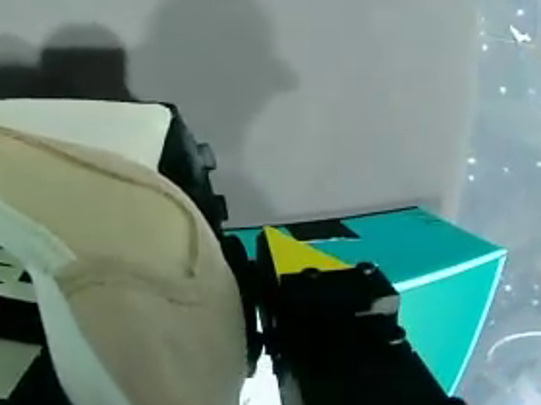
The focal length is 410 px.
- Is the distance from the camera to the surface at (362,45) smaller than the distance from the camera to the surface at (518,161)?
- Yes.
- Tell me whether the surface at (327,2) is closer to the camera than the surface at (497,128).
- Yes.
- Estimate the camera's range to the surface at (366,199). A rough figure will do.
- 440 mm.
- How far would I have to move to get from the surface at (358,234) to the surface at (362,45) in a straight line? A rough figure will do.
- 185 mm.
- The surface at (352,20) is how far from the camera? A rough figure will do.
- 365 mm.
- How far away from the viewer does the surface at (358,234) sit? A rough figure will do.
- 392 mm.
